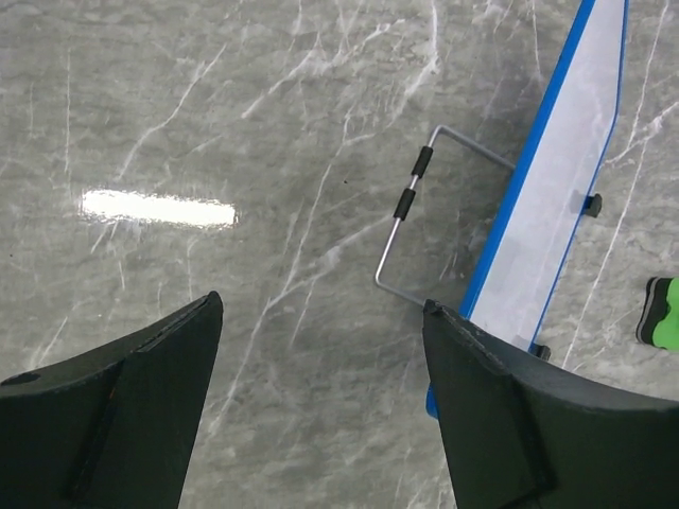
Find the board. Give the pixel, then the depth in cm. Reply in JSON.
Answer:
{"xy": [553, 203], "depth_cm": 27.4}

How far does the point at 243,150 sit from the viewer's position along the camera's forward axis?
0.32 meters

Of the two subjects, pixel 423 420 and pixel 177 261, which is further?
pixel 423 420

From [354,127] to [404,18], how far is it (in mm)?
111

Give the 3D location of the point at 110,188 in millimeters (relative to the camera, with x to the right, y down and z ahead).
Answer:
(-165, -50, 299)

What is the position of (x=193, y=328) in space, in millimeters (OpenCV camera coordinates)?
(-43, 21, 122)

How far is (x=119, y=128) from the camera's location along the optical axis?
30.0 centimetres

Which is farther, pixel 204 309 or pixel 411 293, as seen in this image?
pixel 411 293

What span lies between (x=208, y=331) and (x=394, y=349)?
243 mm

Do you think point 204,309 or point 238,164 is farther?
point 238,164

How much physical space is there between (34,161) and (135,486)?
0.929 feet

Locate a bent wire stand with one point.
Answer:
(405,203)

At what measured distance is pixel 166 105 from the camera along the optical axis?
0.31 m

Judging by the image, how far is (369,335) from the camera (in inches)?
13.73

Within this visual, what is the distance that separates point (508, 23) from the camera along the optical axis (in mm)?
389

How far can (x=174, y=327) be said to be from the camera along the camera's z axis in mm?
111

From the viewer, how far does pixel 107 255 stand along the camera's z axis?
298 mm

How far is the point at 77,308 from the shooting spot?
0.29m

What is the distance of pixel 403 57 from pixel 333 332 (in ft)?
0.80
